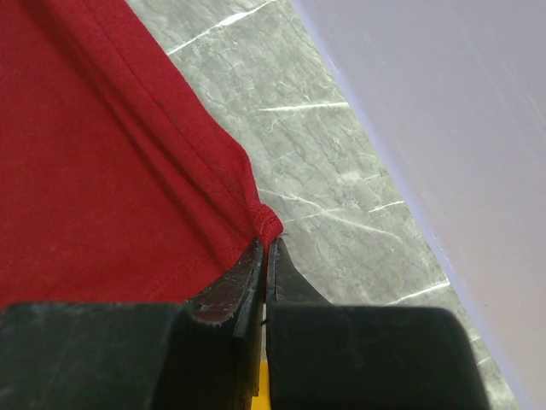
In this picture, how far from the camera is the point at [515, 196]? Round it.
=> 0.18 metres
In this picture, how far from the camera is the point at [243, 371]? Round it.
=> 0.06 metres
In this picture, how far from the camera is the point at [191, 276]? Round it.
=> 0.19 metres
In this picture, how far from the camera is the point at [264, 69]? Round it.
=> 0.23 metres
In this picture, how far from the camera is the point at [406, 272]? Round it.
=> 0.23 metres
In this picture, how far from the camera is the point at [519, 187]? Round it.
=> 0.18 metres
The point at [528, 217] — depth? Round it.
=> 0.18 metres
How far is the point at [528, 217] away from the point at [243, 371]? Round it.
=> 0.19 metres
